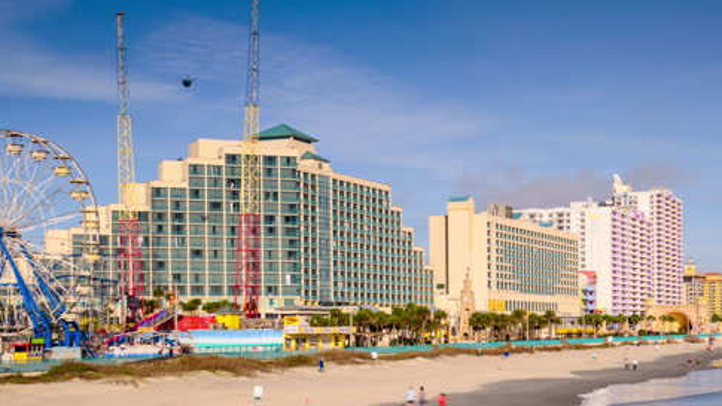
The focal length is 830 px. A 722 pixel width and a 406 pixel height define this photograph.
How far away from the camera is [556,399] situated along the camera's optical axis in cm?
6070

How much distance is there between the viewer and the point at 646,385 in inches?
2924

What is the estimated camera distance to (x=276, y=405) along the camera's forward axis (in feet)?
166

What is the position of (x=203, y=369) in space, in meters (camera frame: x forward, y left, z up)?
(65.18, 12.11, -13.04)

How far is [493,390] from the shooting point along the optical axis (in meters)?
67.1

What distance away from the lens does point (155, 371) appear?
6323 centimetres

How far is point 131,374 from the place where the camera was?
6024 cm

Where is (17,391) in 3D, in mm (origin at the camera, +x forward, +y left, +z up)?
(49638, 19681, -11034)

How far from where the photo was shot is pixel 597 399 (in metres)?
61.0

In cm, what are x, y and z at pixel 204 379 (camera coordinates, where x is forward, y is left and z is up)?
(6220, 1146, -1322)

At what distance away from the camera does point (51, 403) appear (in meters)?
47.6

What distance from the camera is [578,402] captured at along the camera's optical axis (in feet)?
192
